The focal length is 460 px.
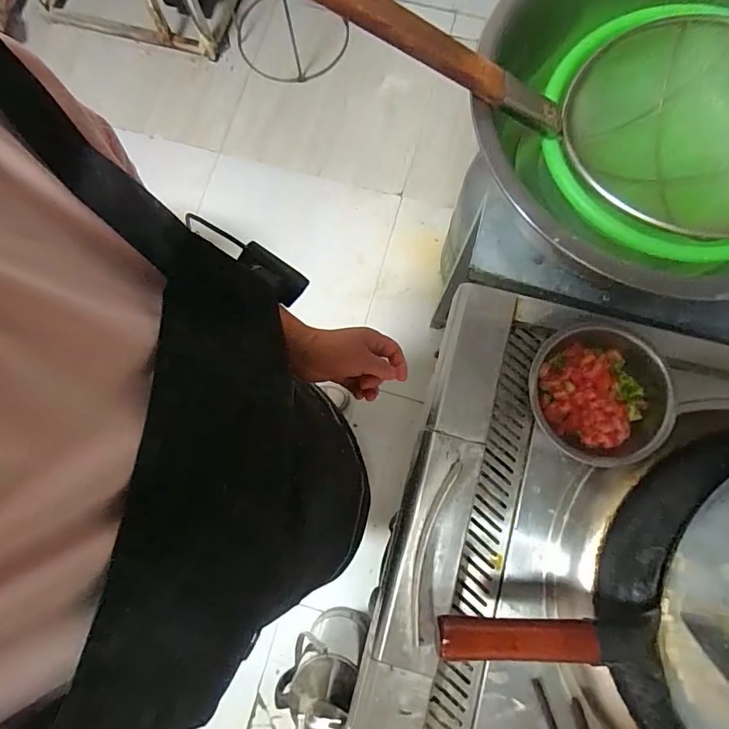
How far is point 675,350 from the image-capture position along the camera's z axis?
0.55 metres

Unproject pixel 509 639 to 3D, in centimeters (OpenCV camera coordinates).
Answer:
(12.6, 23.9, 39.7)

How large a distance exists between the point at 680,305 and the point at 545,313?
0.524 ft

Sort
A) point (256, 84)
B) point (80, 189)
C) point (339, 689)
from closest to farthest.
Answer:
point (80, 189)
point (339, 689)
point (256, 84)

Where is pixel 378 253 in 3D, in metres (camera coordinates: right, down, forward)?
(0.042, -0.345, 1.417)

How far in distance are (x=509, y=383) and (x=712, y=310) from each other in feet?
0.83

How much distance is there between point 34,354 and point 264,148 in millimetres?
1531

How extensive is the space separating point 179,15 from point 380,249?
0.98 meters

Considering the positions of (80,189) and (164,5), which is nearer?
(80,189)

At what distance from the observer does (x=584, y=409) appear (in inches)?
20.96

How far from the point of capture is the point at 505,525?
549 mm

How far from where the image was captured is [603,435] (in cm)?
52.8

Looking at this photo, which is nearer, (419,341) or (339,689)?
(339,689)

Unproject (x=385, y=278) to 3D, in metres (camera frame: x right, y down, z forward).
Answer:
(0.062, -0.256, 1.367)

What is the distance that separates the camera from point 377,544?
3.946 feet

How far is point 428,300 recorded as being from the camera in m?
1.34

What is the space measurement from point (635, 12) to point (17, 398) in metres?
0.69

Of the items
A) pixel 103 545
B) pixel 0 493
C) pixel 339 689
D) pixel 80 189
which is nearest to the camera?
pixel 0 493

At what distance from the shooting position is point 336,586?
1.17 meters

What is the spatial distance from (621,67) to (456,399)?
1.463ft

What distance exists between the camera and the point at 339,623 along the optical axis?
1104 millimetres

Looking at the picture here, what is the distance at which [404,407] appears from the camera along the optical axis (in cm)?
130.3

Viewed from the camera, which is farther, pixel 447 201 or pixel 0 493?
pixel 447 201
